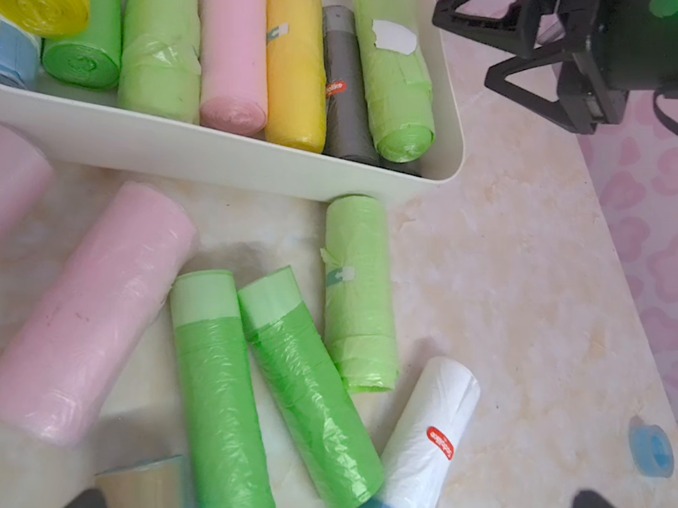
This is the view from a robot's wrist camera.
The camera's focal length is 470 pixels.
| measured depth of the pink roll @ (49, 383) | 21.6cm |
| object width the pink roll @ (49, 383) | 5.0cm |
